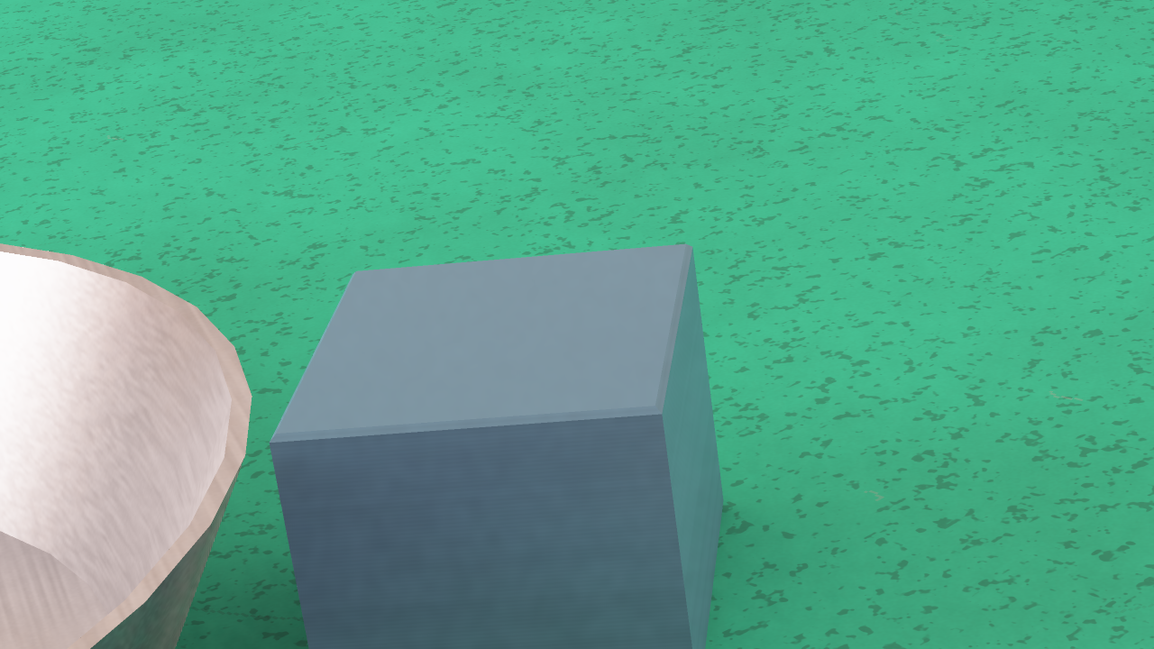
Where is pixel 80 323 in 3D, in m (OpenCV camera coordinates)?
(-0.084, 0.000, 0.443)

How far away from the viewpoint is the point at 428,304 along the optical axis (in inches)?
15.93

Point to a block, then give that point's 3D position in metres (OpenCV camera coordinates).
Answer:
(507,458), at (-0.010, 0.019, 0.363)

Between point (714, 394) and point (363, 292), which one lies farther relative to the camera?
point (714, 394)

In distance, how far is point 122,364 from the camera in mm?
432

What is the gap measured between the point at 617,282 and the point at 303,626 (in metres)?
0.074

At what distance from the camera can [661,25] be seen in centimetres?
70.1

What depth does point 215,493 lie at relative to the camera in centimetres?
35.5

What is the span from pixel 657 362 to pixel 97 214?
0.276m

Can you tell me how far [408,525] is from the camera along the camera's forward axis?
369 millimetres

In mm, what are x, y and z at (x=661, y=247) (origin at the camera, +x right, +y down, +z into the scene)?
(13, -12, 414)

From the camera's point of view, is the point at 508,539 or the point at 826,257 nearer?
the point at 508,539

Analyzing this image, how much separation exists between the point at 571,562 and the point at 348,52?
1.213 feet

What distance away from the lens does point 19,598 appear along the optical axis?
425 mm

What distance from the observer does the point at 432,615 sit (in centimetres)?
37.4

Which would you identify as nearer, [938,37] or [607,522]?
[607,522]

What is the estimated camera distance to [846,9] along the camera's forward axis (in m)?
0.692

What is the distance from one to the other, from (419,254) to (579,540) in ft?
0.667
